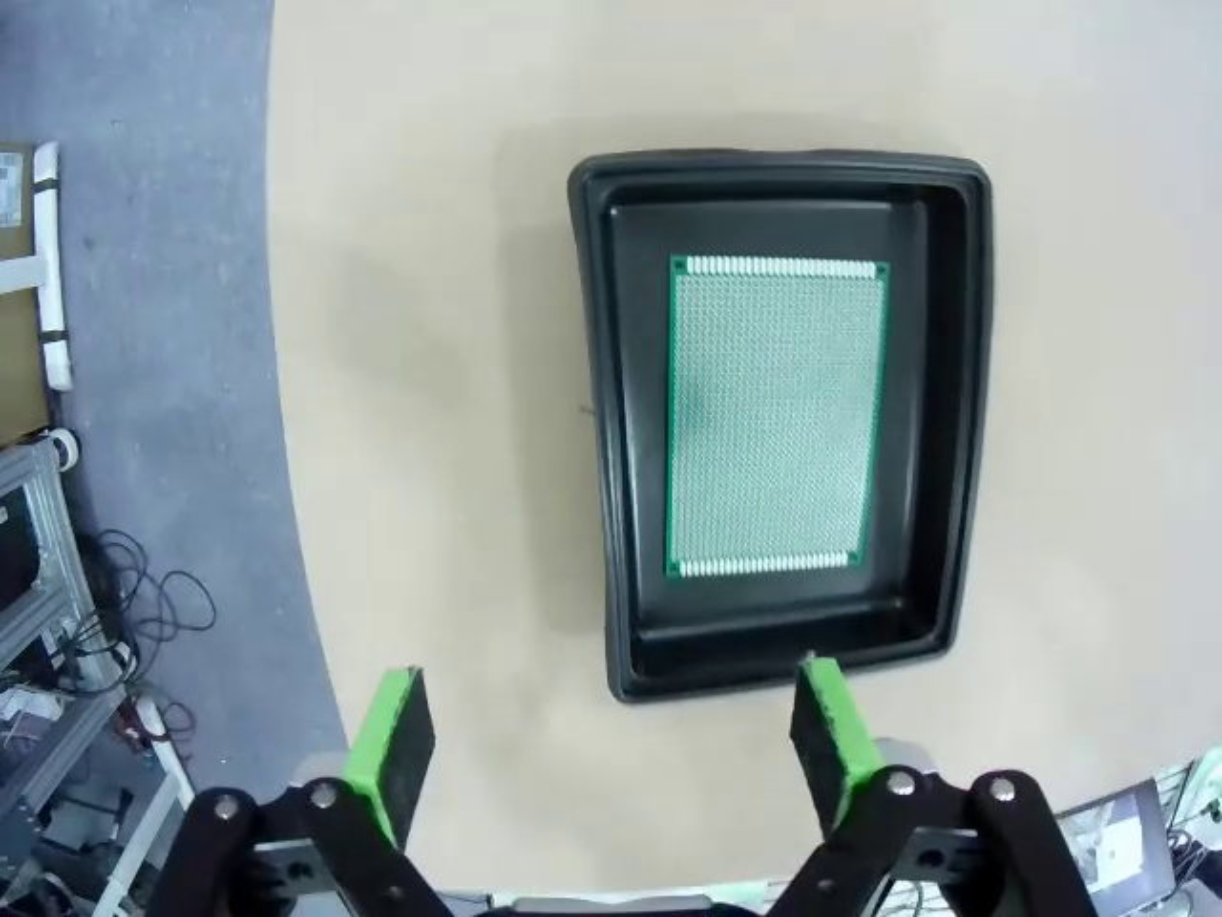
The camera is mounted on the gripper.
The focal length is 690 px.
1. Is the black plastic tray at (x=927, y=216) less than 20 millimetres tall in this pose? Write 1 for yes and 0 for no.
0
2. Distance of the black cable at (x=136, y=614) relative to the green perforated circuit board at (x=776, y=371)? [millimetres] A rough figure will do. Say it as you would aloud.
One thousand five hundred sixteen millimetres.
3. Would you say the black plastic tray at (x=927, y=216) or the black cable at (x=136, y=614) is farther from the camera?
The black cable.
